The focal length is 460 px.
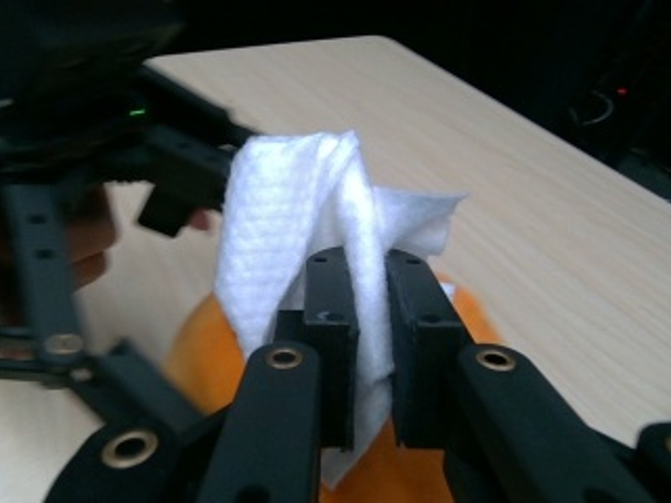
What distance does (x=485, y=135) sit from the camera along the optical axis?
50.1 cm

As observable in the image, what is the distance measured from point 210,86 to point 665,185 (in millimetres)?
2146

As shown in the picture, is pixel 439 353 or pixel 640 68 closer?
pixel 439 353

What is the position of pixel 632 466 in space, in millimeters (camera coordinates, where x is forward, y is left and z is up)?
(56, -36, -26)

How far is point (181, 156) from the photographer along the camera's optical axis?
146 mm

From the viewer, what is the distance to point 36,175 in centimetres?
12.1

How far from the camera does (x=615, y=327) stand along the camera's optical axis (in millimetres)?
321

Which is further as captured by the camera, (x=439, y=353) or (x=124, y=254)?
(x=124, y=254)

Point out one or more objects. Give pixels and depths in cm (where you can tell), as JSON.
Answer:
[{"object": "white wipe", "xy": [313, 237], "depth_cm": 10.1}, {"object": "orange toy", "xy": [460, 304]}]

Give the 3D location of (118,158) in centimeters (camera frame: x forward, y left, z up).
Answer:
(14.0, 6.8, 2.9)

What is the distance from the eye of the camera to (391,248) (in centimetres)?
10.7

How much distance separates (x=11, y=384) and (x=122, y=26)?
7.38 inches

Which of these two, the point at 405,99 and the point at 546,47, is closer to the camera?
the point at 405,99

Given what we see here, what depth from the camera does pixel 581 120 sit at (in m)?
1.706

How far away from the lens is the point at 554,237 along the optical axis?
1.268 ft

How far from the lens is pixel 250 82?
0.492 meters

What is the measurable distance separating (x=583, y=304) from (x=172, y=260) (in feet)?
0.944

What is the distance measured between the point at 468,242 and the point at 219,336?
28.5cm
